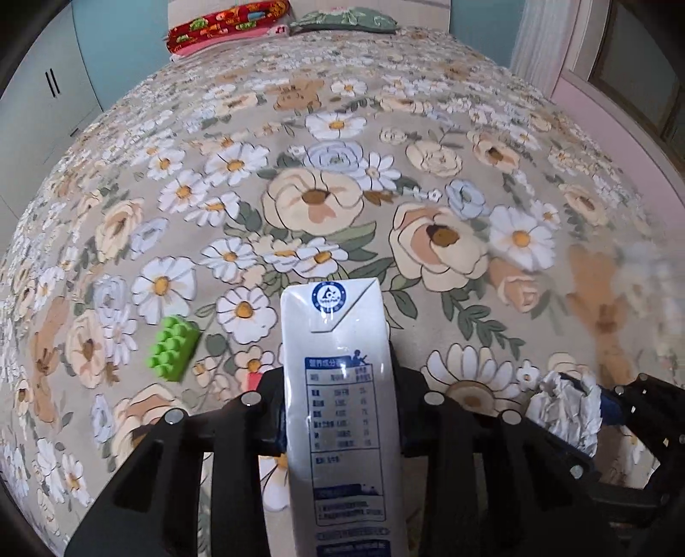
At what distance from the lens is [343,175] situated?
236 mm

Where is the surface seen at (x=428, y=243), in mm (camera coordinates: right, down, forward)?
(66, -33, 199)

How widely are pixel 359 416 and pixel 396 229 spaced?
0.160 m

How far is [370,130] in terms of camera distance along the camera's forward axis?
282 mm

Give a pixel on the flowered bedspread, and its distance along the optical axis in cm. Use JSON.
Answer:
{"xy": [385, 193], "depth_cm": 22.4}

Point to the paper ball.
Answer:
[564, 411]

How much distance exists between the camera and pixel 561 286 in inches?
7.11

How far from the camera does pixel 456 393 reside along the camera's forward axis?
0.479ft

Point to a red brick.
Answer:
(253,378)

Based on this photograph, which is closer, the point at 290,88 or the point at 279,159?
the point at 279,159

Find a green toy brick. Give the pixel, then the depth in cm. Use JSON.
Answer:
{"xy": [171, 351], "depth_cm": 14.3}

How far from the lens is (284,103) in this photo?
0.331 metres

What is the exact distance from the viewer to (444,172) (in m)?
0.244

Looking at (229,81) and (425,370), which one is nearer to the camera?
(425,370)

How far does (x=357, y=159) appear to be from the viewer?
24.9 cm

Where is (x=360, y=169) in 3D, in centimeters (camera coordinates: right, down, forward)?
(1.5, -11.3, 24.0)

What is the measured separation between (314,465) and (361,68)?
658mm

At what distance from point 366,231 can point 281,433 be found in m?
0.163

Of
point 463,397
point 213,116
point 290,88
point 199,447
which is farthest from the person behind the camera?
point 290,88

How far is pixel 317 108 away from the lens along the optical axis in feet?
1.033

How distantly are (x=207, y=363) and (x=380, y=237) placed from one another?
15.7cm

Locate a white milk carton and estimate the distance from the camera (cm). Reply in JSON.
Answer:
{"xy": [338, 334], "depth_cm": 8.6}
